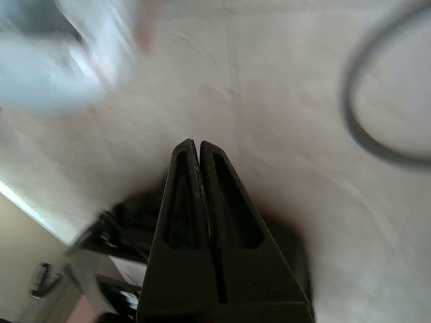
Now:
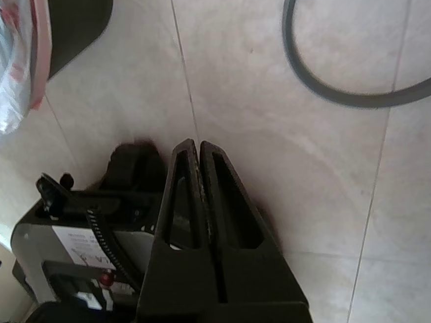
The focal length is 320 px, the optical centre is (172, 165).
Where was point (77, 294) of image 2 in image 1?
[122, 295]
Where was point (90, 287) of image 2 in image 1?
[135, 293]
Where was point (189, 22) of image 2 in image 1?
[248, 73]
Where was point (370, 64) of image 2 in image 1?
[426, 131]
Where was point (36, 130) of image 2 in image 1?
[83, 141]
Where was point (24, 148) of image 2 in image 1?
[70, 153]
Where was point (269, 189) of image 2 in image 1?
[305, 216]
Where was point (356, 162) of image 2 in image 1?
[395, 207]
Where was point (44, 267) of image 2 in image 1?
[97, 277]
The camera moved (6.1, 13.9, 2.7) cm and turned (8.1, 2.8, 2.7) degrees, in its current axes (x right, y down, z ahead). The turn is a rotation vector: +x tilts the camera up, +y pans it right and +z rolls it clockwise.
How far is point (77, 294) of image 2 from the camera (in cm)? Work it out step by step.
In image 1: (122, 295)
Lens distortion: small
Without the rotation = (122, 295) rotated by (-8.1, -2.8, -2.7) degrees = (109, 356)
Parallax in y = 356 - 294 = 62 px
Pixels from centre = 356 - 165 = 191 px
Depth = (focal length · move down - pixels from centre · move ahead) / parallax = (320 · 13.9 - 191 · 2.7) / 62 = (4448 - 515.7) / 62 = 3932.3 / 62 = 63.4 cm
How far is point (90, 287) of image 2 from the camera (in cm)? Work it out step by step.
In image 1: (135, 293)
Lens distortion: small
Without the rotation = (135, 293) rotated by (-8.1, -2.8, -2.7) degrees = (123, 352)
Parallax in y = 352 - 287 = 65 px
Pixels from centre = 352 - 165 = 187 px
Depth = (focal length · move down - pixels from centre · move ahead) / parallax = (320 · 13.9 - 187 · 2.7) / 65 = (4448 - 504.9) / 65 = 3943.1 / 65 = 60.7 cm
